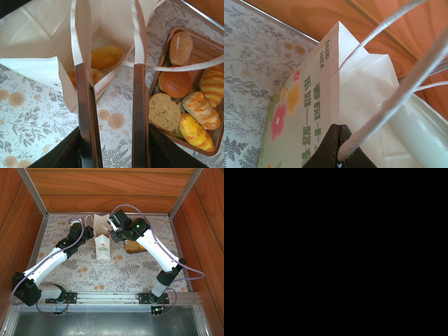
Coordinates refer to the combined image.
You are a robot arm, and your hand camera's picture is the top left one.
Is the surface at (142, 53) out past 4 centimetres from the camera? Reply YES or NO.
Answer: YES
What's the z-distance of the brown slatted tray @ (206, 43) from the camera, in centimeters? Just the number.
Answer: 45
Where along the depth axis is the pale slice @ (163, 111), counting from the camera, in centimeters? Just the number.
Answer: 38
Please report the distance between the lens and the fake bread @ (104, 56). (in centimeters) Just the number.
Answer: 34
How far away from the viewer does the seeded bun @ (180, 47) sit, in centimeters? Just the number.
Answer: 39
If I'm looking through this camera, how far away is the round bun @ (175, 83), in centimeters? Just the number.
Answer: 37
